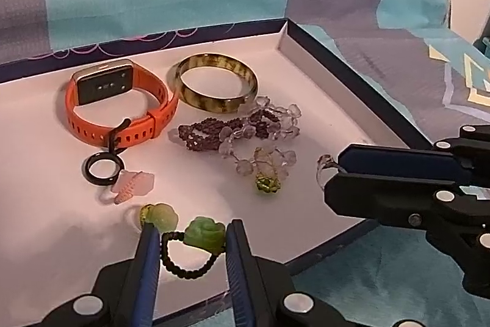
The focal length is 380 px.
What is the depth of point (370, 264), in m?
0.180
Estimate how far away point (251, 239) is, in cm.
18.6
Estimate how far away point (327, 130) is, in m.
0.255
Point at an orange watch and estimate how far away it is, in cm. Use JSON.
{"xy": [103, 80], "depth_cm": 23.9}
